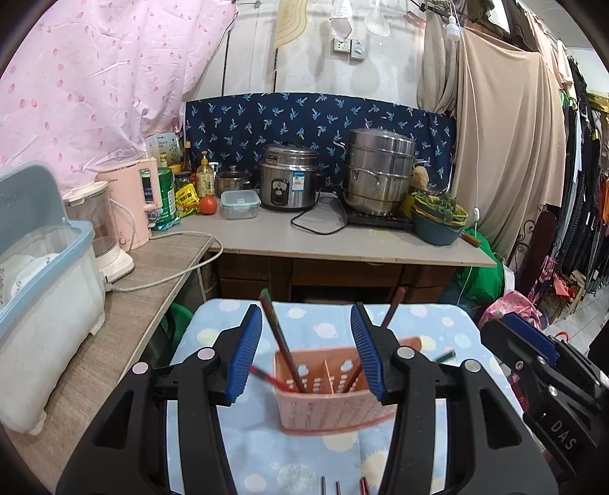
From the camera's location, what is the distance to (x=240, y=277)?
849 mm

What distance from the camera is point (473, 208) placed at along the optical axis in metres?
1.001

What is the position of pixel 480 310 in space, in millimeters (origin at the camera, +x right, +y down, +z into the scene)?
(847, 308, 870)

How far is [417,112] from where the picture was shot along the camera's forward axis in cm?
96.7

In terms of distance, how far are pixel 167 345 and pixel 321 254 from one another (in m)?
0.545

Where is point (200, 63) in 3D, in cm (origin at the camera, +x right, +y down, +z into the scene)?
(-52.8, -92.7, 82.1)

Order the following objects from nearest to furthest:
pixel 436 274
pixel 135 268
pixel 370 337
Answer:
pixel 370 337
pixel 135 268
pixel 436 274

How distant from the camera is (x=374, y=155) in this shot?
0.756 m

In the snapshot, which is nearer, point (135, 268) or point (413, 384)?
point (413, 384)

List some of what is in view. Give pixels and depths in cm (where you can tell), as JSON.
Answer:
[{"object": "blue-lidded dish box", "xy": [41, 289]}, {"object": "pink kettle", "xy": [133, 205], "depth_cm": 51.1}, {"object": "pink perforated utensil basket", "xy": [335, 396], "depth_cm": 19.6}, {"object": "steamer pot", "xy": [380, 171], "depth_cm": 77.2}, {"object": "rice cooker", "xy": [289, 182], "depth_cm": 86.9}, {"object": "back counter", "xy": [342, 243], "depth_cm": 73.9}]

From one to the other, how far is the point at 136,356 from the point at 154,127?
97.6cm

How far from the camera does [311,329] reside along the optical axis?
0.457 m

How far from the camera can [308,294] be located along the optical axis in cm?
104.3

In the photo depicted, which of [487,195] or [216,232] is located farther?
[487,195]

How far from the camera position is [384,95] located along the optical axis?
1.031 m

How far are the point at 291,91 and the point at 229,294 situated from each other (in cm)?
103.7

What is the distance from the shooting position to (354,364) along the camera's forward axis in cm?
27.1

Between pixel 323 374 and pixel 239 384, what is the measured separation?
8.95 inches
